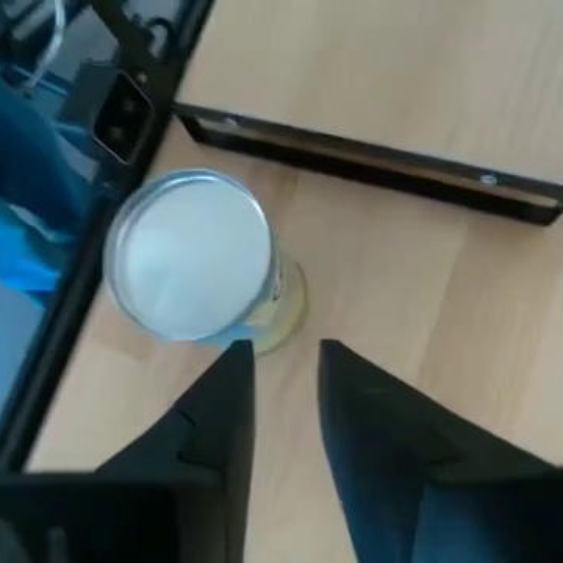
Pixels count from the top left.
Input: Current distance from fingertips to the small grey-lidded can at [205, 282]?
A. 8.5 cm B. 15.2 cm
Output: A
